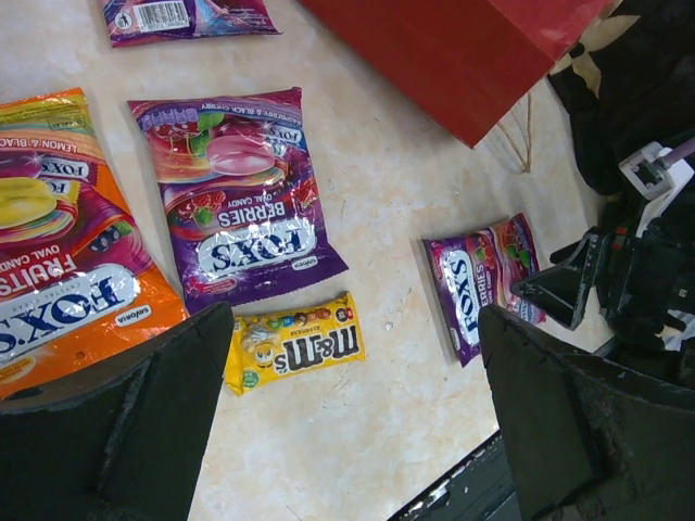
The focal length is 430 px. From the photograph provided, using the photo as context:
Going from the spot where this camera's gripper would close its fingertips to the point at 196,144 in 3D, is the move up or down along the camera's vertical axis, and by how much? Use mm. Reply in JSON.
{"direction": "up", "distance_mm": 106}

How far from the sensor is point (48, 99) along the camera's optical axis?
0.274 m

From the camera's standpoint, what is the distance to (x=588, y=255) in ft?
1.196

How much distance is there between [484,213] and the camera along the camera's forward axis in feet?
1.605

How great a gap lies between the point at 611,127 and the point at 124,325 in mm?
604

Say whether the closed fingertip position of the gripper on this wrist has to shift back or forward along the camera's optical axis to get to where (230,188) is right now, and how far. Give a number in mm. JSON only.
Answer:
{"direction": "forward", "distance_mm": 176}

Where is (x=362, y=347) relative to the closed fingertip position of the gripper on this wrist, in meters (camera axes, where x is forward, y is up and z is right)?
(0.232, -0.059, 0.007)

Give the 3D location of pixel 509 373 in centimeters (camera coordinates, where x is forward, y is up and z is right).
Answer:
(11.9, -3.2, 4.4)

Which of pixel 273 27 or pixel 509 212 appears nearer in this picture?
pixel 273 27

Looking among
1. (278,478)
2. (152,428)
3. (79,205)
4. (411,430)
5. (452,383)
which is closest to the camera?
(152,428)

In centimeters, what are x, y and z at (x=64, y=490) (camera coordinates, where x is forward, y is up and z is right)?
(6.7, -3.7, -4.6)

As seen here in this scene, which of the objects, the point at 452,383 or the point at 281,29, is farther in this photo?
the point at 452,383

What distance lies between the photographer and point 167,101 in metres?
0.315

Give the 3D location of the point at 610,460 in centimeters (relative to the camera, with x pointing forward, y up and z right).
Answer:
(7.2, -3.4, 4.4)

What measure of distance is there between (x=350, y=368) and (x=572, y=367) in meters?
0.312

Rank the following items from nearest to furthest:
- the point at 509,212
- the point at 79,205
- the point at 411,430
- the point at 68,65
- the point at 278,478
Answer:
the point at 79,205, the point at 68,65, the point at 278,478, the point at 411,430, the point at 509,212

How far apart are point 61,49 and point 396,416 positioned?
0.405m

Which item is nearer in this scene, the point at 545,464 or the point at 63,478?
the point at 63,478

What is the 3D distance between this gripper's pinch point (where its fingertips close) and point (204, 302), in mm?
203

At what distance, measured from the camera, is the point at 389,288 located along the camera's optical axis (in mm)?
416

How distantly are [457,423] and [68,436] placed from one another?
43.0 centimetres

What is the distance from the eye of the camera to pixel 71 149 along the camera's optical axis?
0.276m

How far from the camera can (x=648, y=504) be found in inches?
2.62

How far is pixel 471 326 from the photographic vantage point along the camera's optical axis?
1.407 feet

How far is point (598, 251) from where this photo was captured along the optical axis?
13.98 inches

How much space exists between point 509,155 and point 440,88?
0.689ft

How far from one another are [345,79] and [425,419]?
345mm
